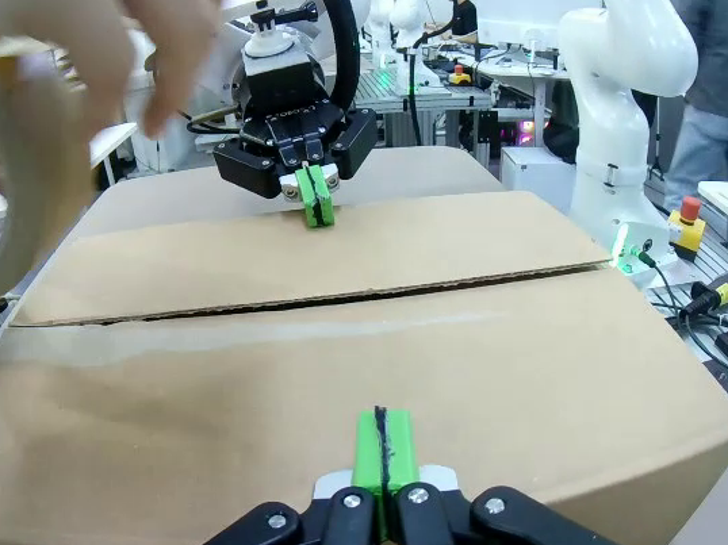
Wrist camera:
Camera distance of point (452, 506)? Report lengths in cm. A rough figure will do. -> 10 cm
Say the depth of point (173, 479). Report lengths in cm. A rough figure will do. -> 15 cm
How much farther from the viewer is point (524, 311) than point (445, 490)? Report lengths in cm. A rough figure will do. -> 12 cm
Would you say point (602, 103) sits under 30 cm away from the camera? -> Nope
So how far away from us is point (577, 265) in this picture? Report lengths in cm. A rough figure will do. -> 26 cm
